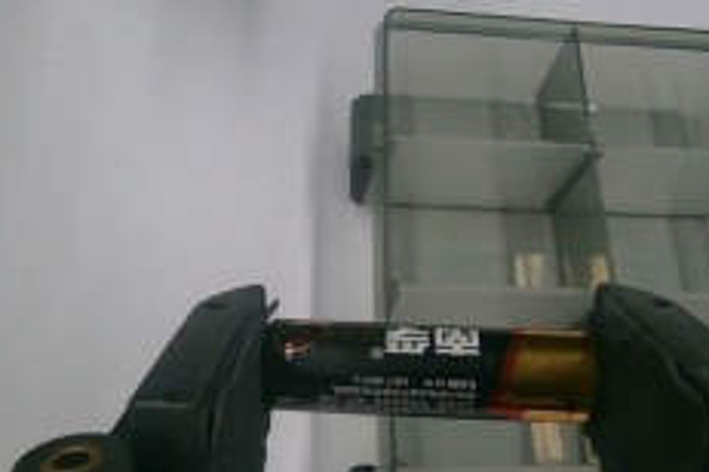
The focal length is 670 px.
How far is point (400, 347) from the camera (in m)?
0.085
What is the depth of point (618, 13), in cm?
27.8
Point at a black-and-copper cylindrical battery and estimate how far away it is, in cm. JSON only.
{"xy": [342, 366], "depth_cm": 8.5}
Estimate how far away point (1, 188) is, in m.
0.225
